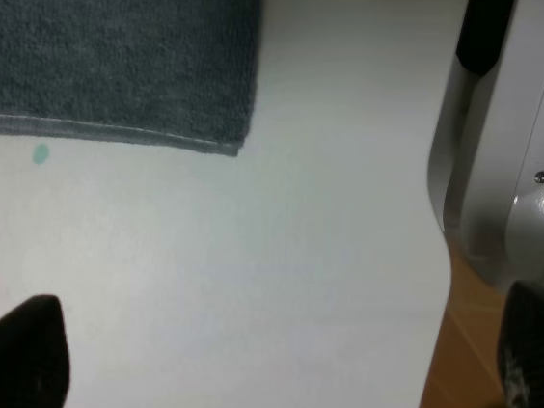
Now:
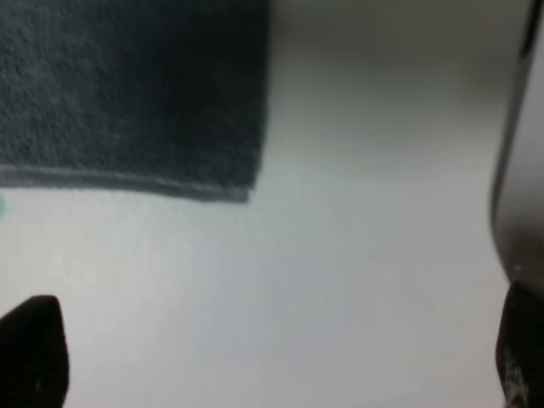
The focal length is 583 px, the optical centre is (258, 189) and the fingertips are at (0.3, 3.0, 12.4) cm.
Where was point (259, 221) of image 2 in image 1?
[249, 173]
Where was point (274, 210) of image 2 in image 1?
[261, 165]
